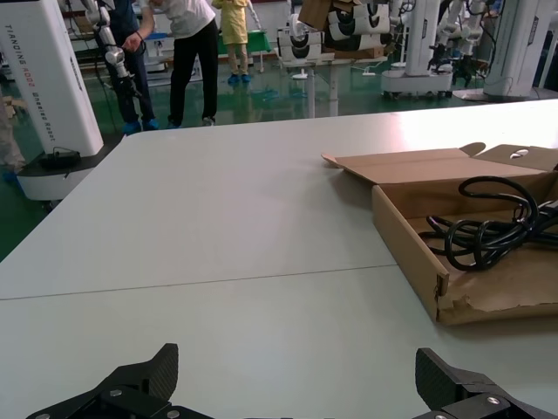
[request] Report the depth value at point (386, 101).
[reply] 3.63m.
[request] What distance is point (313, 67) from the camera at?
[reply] 2.37m.
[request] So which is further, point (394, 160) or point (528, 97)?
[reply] Point (528, 97).
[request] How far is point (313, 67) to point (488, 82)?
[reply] 1.93m.
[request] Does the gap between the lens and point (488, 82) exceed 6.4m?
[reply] No.
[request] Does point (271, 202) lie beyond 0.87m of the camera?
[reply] No.
